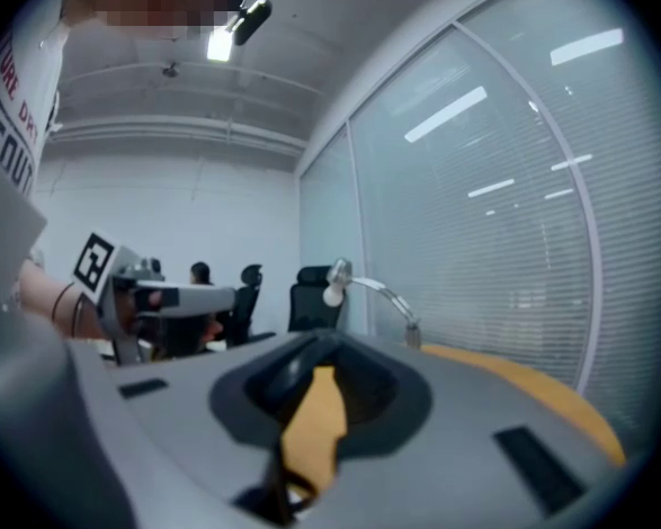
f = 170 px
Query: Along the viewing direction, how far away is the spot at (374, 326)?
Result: Around 102.9 cm
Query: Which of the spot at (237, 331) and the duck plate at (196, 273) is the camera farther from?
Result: Not in this picture
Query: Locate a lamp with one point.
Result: (341, 278)
